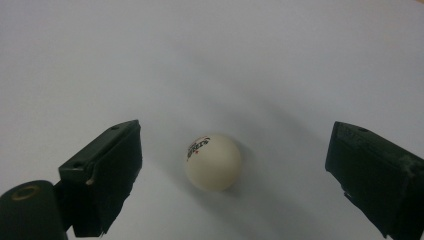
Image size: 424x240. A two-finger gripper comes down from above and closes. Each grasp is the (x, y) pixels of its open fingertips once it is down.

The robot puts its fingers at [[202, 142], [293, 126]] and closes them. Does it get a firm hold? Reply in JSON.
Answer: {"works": false, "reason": "finger_hits_object"}

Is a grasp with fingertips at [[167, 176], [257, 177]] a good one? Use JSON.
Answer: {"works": true}

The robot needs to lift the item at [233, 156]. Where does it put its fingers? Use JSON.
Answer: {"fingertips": [[173, 169], [251, 163]]}

